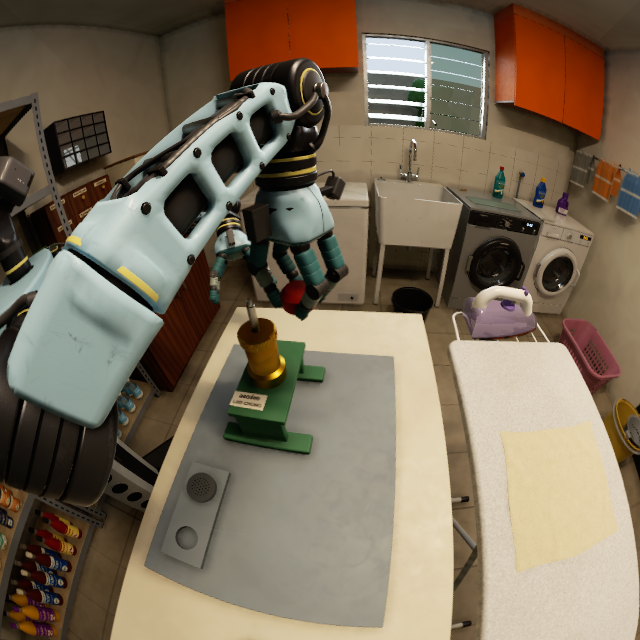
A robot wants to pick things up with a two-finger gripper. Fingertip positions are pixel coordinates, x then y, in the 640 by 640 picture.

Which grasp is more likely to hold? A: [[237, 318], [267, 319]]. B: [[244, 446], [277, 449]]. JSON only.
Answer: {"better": "A", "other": "misses"}

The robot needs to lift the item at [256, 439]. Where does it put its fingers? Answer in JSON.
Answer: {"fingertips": [[242, 321], [264, 315]]}

